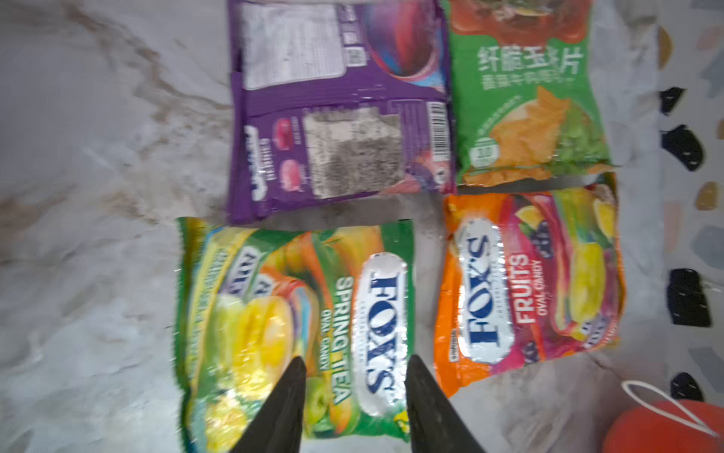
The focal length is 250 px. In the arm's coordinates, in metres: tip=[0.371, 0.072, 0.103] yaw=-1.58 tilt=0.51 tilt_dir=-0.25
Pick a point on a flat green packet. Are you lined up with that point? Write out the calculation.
Flat green packet: at (525, 98)
Spot straight below the gripper: (342, 323)
Error right in the image ≈ 0.129 m
Error up in the image ≈ 0.134 m
Image right, in the arm's axes = (cos(yaw), sin(yaw)) = (cos(-1.58), sin(-1.58)) = (-0.009, -1.000)
Image up, in the arm's axes = (-sin(yaw), cos(yaw)) = (1.000, -0.009)
Move = error right × image right + error up × image up = 0.129 × (-0.009, -1.000) + 0.134 × (1.000, -0.009) = (0.133, -0.130) m
Goal = tip + move = (0.371, 0.072) + (0.133, -0.130) = (0.504, -0.058) m
Length of the move = √(0.133² + (-0.130)²) = 0.186 m
Lined up (within 0.02 m)? 0.186 ≥ 0.02, so no
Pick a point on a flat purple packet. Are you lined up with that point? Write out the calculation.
Flat purple packet: at (336, 110)
Spot straight below the gripper: (342, 323)
Error right in the image ≈ -0.002 m
Error up in the image ≈ 0.119 m
Image right, in the arm's axes = (cos(yaw), sin(yaw)) = (cos(-1.58), sin(-1.58)) = (-0.009, -1.000)
Image up, in the arm's axes = (-sin(yaw), cos(yaw)) = (1.000, -0.009)
Move = error right × image right + error up × image up = -0.002 × (-0.009, -1.000) + 0.119 × (1.000, -0.009) = (0.119, 0.001) m
Goal = tip + move = (0.371, 0.072) + (0.119, 0.001) = (0.490, 0.073) m
Length of the move = √(0.119² + 0.001²) = 0.119 m
Lined up (within 0.02 m)? 0.119 ≥ 0.02, so no
